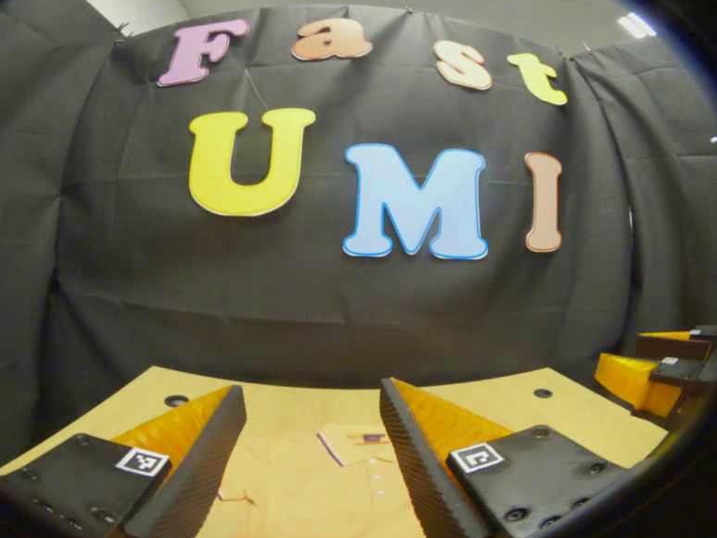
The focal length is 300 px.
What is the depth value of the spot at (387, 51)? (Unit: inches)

18.6

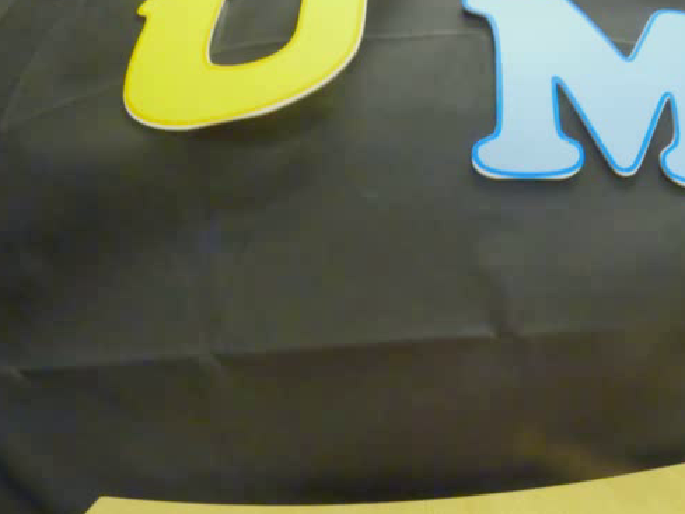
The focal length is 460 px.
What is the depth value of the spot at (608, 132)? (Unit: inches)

15.4

